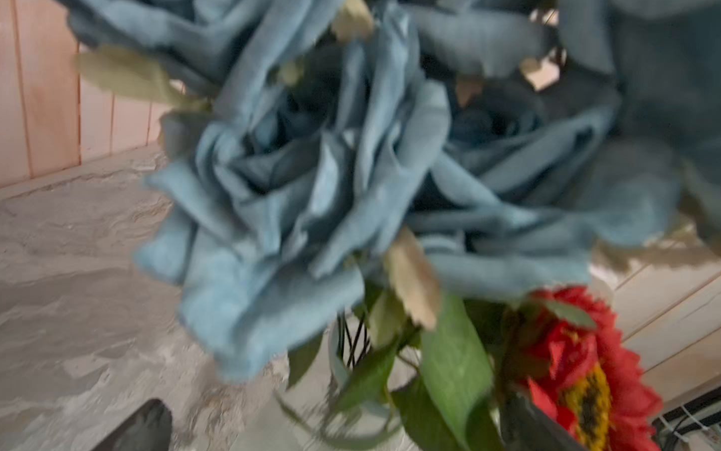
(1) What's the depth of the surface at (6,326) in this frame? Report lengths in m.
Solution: ~0.280 m.
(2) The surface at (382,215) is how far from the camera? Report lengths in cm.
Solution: ~7.3 cm.
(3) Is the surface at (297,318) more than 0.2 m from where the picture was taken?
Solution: No.
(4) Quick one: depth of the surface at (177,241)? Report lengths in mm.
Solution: ~74 mm.
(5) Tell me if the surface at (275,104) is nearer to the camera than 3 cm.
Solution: No.
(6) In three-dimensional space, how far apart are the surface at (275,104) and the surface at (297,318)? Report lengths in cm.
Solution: ~4.4 cm.
